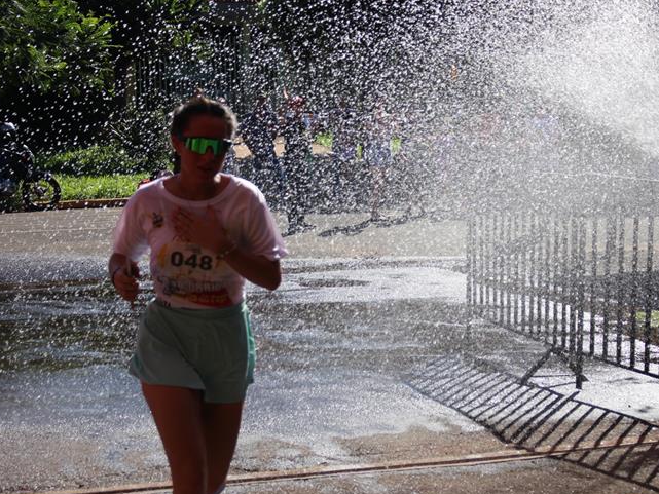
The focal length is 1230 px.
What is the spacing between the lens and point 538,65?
78.0ft

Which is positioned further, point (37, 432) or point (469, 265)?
point (469, 265)

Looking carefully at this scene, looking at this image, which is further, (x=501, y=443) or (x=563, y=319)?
(x=563, y=319)

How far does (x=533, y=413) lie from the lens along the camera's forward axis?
6839 mm

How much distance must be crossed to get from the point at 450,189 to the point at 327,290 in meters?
10.8

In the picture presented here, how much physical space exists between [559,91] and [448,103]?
4.80 m

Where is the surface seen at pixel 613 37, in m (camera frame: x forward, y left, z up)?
(20.62, -4.78, 3.53)

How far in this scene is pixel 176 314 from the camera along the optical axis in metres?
4.15

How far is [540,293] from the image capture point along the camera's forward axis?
27.2 ft

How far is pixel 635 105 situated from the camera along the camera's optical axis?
1832 cm

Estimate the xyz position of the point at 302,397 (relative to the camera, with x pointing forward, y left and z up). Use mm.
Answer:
(7231, 158, -892)

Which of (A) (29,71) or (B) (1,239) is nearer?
(B) (1,239)

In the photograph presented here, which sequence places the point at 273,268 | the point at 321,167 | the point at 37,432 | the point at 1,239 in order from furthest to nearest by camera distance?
the point at 321,167 → the point at 1,239 → the point at 37,432 → the point at 273,268

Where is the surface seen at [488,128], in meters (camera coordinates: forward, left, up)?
(21.60, -2.81, 2.08)

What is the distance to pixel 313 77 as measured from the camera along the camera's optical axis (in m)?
38.4

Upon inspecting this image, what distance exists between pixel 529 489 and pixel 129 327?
4.96 meters

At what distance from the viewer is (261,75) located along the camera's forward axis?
40916mm

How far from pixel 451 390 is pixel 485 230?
1684 millimetres

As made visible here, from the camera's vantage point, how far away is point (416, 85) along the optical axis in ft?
103

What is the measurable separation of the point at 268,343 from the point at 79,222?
1067 centimetres

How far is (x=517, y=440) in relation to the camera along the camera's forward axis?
6267mm

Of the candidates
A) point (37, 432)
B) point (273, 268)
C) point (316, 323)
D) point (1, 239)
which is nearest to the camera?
point (273, 268)

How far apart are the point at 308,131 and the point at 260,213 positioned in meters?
15.8
